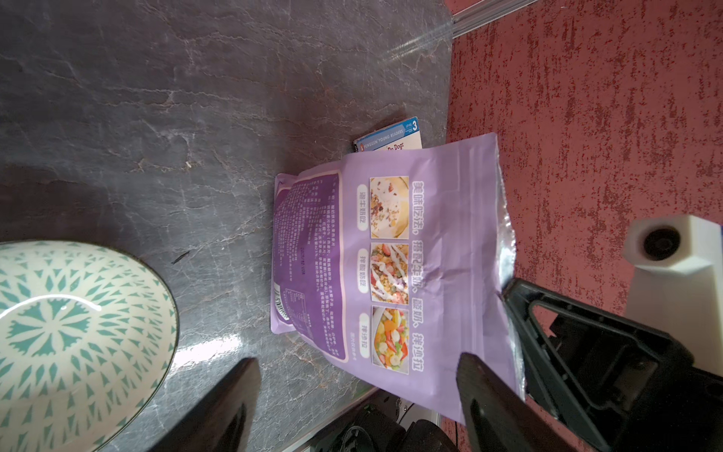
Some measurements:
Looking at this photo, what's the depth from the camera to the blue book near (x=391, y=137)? ~40.9 centimetres.
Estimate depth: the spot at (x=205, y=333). ~23.6 centimetres.
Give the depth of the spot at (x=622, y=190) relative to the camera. ~43.6 centimetres.
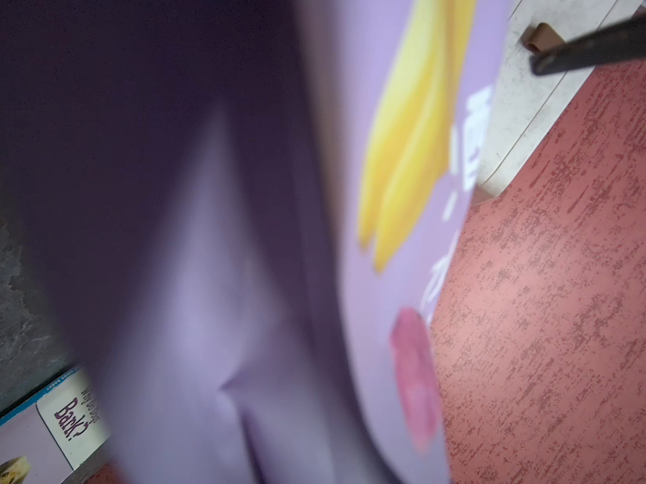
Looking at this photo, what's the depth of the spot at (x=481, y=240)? ~56.0 centimetres.
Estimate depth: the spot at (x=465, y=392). ~59.5 centimetres.
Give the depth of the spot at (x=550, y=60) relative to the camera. ~6.9 centimetres.
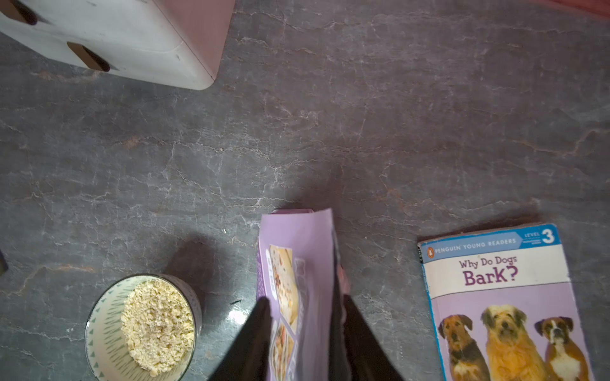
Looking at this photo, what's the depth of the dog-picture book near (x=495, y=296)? ~25.6 centimetres.
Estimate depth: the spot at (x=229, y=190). ~29.0 centimetres.
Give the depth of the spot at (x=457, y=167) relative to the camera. ~28.1 centimetres.
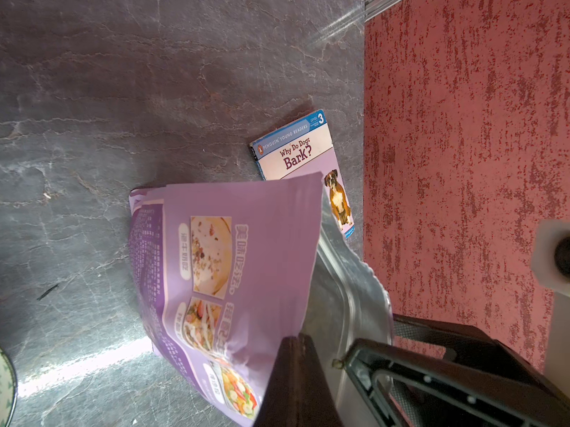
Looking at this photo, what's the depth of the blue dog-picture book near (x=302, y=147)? ~38.6 centimetres.
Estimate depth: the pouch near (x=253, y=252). ~11.5 centimetres.
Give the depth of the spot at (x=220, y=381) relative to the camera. ~13.8 centimetres.
